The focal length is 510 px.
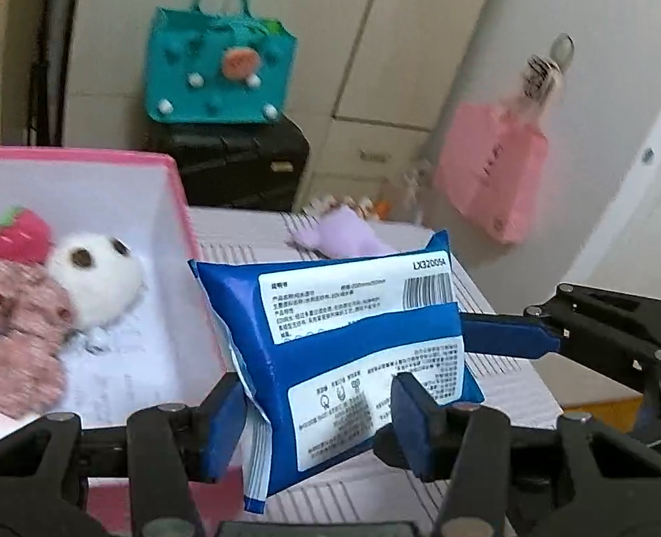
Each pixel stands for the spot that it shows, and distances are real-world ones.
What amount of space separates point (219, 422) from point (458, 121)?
1.257 meters

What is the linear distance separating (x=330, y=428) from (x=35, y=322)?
224mm

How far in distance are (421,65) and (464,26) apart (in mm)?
172

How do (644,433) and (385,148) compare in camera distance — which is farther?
(385,148)

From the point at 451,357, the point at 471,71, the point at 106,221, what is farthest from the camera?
the point at 471,71

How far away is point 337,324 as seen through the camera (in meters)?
0.165

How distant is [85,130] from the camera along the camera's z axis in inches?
41.55

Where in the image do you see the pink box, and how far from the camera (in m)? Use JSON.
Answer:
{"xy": [36, 310], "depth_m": 0.283}

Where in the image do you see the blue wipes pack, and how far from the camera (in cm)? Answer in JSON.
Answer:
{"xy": [343, 352], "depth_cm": 16.4}

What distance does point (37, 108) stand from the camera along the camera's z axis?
116.1 cm

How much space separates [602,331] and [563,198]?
96.1cm

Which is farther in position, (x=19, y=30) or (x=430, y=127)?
(x=430, y=127)

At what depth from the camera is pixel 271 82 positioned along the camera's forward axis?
3.287ft

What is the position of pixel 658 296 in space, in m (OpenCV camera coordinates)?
(0.902, 0.078, 1.190)

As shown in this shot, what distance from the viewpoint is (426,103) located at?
1401 mm

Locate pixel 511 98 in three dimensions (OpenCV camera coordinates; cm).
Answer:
(44.7, -41.5, 114.7)

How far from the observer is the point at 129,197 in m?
0.405

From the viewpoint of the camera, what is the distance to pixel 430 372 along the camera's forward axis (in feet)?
0.610

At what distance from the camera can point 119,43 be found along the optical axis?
0.960 metres
